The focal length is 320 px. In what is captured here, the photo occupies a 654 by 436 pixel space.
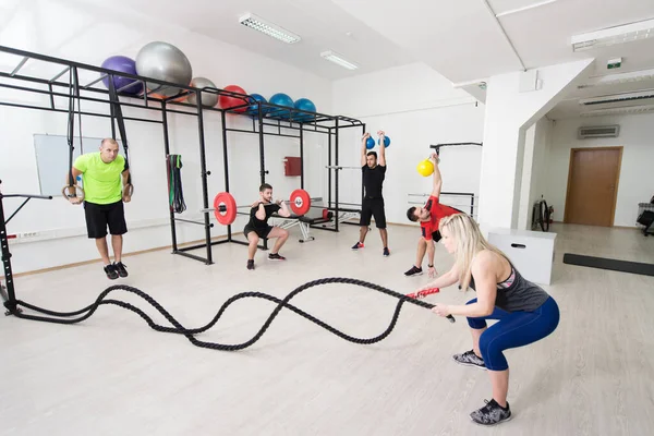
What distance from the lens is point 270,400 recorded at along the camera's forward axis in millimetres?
1654

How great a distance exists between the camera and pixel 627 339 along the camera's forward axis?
7.39 feet

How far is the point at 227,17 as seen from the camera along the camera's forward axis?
15.5ft

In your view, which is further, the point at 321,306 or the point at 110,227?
the point at 110,227

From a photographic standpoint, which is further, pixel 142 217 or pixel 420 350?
pixel 142 217

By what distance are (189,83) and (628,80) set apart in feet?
17.8

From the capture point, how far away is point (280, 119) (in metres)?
5.64

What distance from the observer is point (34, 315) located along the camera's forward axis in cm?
265

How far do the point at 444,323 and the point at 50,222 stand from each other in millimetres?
4526

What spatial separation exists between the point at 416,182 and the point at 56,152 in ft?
20.1

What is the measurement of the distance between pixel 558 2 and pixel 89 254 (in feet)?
18.1

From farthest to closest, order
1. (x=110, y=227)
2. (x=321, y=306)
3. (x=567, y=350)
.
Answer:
(x=110, y=227) → (x=321, y=306) → (x=567, y=350)

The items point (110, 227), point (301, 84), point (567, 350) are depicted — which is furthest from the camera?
point (301, 84)

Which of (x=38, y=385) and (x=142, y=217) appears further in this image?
(x=142, y=217)

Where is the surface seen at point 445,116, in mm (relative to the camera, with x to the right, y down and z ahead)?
(2412, -2078, 6594)

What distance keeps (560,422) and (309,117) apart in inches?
228

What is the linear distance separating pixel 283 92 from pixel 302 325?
18.2 feet

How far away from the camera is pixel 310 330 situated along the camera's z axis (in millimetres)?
2373

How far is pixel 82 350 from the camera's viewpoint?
6.99ft

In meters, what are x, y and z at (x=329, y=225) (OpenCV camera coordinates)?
(0.06, 0.15, 7.04)

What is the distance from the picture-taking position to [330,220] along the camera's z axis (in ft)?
21.9

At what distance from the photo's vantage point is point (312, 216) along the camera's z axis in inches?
258

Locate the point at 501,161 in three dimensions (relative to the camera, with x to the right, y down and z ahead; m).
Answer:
(2.08, -0.67, 3.85)
